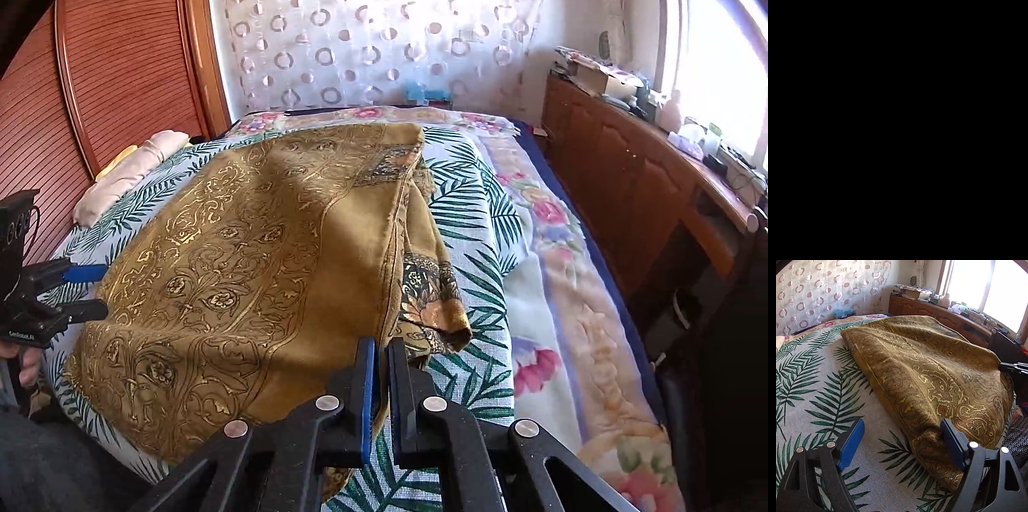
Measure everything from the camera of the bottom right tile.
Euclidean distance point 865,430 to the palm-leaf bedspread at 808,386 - 11.0 cm
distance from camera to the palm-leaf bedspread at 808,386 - 13.5 cm
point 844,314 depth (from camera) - 140.9 cm
